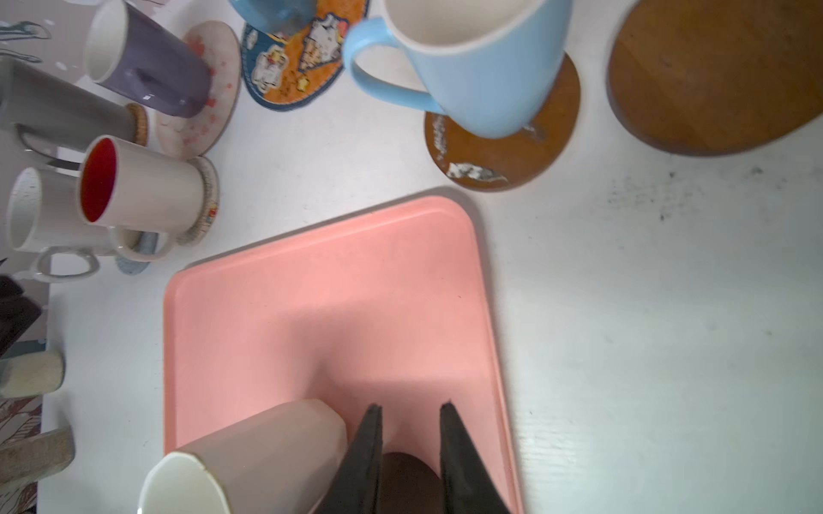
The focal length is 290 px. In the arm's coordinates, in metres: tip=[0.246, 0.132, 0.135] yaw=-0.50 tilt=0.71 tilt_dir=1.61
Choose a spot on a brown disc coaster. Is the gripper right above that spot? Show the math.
Brown disc coaster: at (487, 165)
Where the gripper would land: (480, 352)
Offset right in the picture ≈ 0.011 m
Offset up in the picture ≈ 0.124 m
Picture right, in the arm's axes = (cos(yaw), sin(yaw)) = (cos(-0.50), sin(-0.50)) = (0.878, -0.479)
Picture up, in the arm's axes = (-sin(yaw), cos(yaw)) = (0.479, 0.878)
Move = offset right × picture right + offset up × picture up = 0.011 × (0.878, -0.479) + 0.124 × (0.479, 0.878) = (0.069, 0.104) m
New position = tip + move = (0.246, 0.132) + (0.069, 0.104) = (0.315, 0.236) m
Length of the move = √(0.069² + 0.104²) = 0.125 m
Lined up (within 0.02 m)? 0.125 ≥ 0.02, so no
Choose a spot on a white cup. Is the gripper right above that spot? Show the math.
White cup: at (141, 189)
Where the gripper would land: (480, 352)
Offset right in the picture ≈ -0.313 m
Offset up in the picture ≈ 0.132 m
Picture right, in the arm's axes = (cos(yaw), sin(yaw)) = (cos(-0.50), sin(-0.50)) = (0.878, -0.479)
Picture up, in the arm's axes = (-sin(yaw), cos(yaw)) = (0.479, 0.878)
Move = offset right × picture right + offset up × picture up = -0.313 × (0.878, -0.479) + 0.132 × (0.479, 0.878) = (-0.212, 0.266) m
New position = tip + move = (0.246, 0.132) + (-0.212, 0.266) = (0.034, 0.398) m
Length of the move = √((-0.212)² + 0.266²) = 0.340 m
Lined up (within 0.02 m)? 0.340 ≥ 0.02, so no
